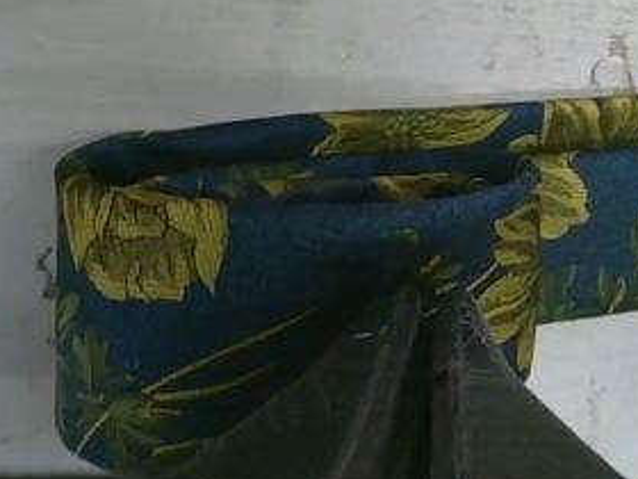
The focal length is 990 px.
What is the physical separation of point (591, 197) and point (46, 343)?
102mm

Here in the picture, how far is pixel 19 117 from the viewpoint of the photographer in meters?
0.161

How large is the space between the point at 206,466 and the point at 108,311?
0.059 meters

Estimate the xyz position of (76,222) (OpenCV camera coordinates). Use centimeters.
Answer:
(-3.2, -0.2, 14.0)

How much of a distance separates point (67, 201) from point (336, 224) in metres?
0.037

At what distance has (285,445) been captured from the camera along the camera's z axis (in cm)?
8.7

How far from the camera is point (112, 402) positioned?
142 mm

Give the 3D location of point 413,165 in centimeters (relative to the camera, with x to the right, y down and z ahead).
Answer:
(1.7, -1.3, 17.4)

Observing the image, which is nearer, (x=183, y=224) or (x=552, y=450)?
(x=552, y=450)

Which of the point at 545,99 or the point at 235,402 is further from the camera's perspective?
the point at 545,99

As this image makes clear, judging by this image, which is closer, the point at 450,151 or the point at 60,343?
the point at 60,343

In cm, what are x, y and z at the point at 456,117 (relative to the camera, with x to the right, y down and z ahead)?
(2.6, -2.3, 18.2)

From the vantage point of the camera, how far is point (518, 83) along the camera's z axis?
190 mm

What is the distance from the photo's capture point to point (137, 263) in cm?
13.7

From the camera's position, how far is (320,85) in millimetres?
176

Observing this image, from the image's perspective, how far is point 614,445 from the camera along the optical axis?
8.88 inches

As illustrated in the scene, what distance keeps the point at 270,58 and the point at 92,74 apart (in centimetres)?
2.9

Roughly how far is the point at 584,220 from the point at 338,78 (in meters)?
0.056

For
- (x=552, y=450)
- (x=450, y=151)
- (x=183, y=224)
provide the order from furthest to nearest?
(x=450, y=151) → (x=183, y=224) → (x=552, y=450)

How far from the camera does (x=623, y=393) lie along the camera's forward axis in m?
0.222

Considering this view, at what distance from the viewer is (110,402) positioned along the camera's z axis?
142 millimetres

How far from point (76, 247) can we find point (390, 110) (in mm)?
65

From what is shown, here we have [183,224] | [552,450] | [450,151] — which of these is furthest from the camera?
[450,151]
